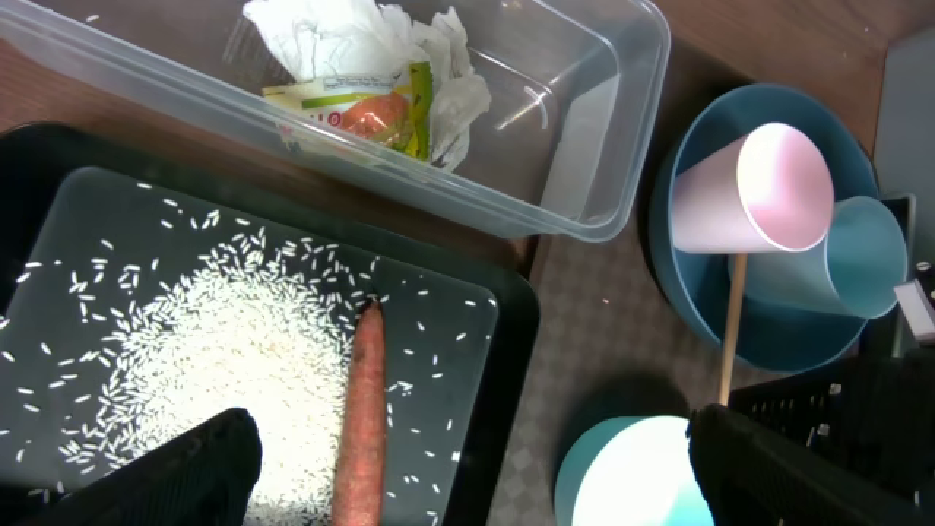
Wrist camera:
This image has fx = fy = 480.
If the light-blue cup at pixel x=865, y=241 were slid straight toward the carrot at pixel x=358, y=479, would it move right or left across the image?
left
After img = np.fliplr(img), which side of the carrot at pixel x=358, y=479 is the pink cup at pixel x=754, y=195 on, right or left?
left
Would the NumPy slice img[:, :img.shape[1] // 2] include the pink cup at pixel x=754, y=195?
no
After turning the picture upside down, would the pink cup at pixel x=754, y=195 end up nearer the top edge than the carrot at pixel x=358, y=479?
no
